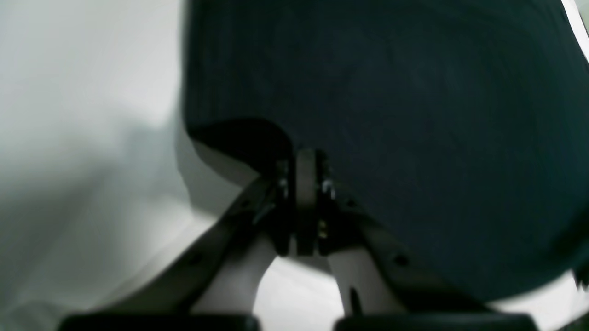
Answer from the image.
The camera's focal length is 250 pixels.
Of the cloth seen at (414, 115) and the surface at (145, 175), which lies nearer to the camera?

That would be the surface at (145, 175).

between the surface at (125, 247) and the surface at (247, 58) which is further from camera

My answer is the surface at (247, 58).

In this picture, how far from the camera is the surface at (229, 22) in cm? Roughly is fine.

Roughly 19 centimetres.

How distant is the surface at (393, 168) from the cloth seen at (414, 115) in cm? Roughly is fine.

Estimated: 5 centimetres.

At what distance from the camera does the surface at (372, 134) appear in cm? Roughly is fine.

That's 20 centimetres.

